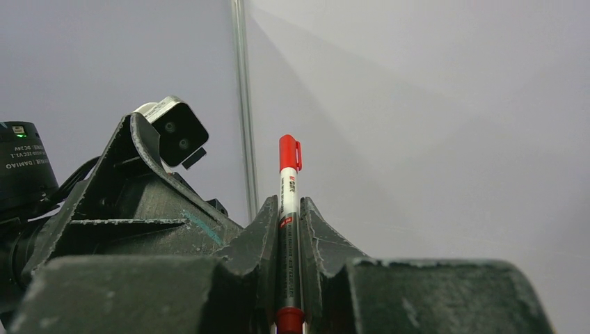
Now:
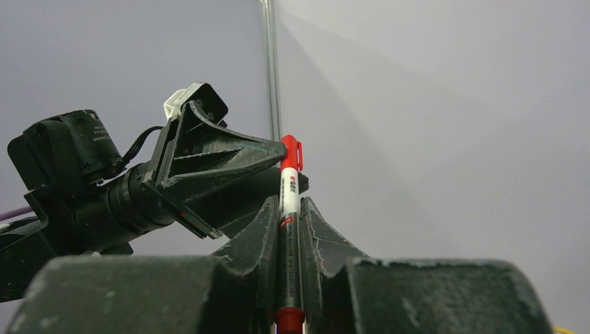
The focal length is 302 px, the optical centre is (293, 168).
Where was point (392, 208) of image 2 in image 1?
[366, 203]
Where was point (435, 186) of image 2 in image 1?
[407, 180]
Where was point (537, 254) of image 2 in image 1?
[501, 242]
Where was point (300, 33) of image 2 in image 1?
[271, 29]
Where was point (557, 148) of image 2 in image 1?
[517, 141]
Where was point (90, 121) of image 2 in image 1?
moved
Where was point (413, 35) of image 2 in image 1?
[383, 33]
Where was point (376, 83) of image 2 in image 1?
[348, 79]
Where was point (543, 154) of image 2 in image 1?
[505, 147]
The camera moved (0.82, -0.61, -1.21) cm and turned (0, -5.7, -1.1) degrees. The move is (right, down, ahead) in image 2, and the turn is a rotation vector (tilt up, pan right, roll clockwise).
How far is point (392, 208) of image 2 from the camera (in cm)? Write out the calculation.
Match in image 1: (366, 203)
Lens distortion: small
With the camera's turn undone = (366, 203) rotated by (0, 5.7, 1.1) degrees = (398, 206)
Shift in x = 398 - 392 = 6 px, too small to triangulate
Depth by eye: about 78.5 cm
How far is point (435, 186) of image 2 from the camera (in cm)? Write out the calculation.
Match in image 1: (407, 180)
Lens distortion: small
With the camera's turn undone = (407, 180) rotated by (0, 5.7, 1.1) degrees = (443, 183)
Shift in x = 443 - 435 = 8 px, too small to triangulate
Depth by eye: about 70.4 cm
